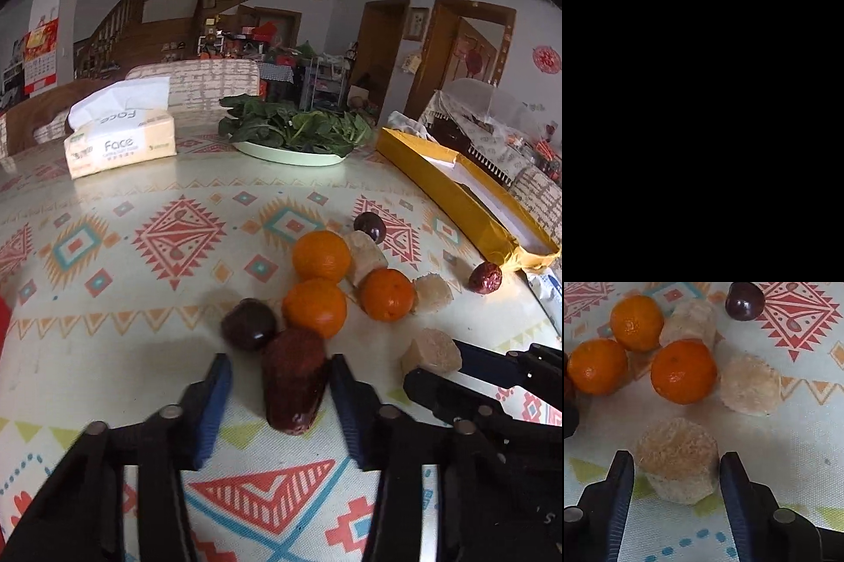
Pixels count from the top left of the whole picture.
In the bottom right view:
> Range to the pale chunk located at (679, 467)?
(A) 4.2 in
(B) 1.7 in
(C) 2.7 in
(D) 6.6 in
A
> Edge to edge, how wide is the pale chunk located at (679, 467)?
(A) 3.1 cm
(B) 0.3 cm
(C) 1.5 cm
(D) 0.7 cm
A
